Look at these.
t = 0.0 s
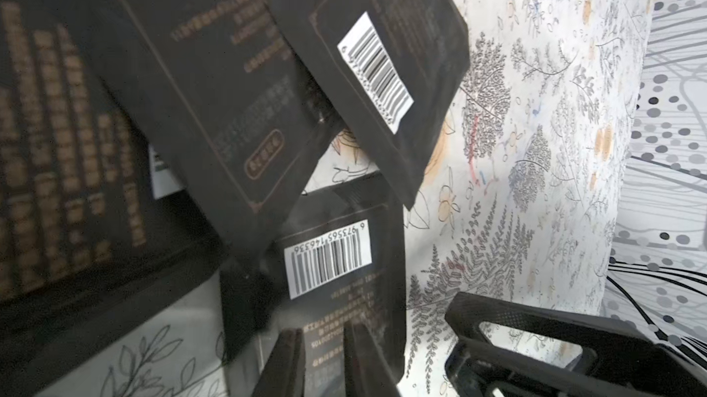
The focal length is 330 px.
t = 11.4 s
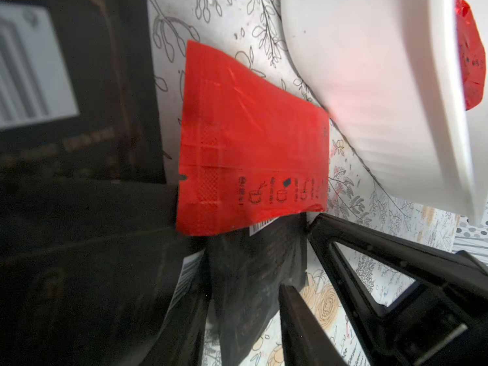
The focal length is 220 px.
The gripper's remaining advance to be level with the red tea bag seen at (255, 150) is 1.4 centimeters.
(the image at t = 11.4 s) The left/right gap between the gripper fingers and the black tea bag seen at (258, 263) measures 0.9 centimeters right.
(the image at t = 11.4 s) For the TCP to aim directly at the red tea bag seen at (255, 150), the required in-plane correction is 0.6 centimeters right and 5.8 centimeters up.
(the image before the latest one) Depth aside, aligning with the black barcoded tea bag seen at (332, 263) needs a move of 0.5 centimeters right and 0.1 centimeters up.
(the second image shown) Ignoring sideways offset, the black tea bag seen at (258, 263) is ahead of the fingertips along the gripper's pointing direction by 1.1 centimeters.
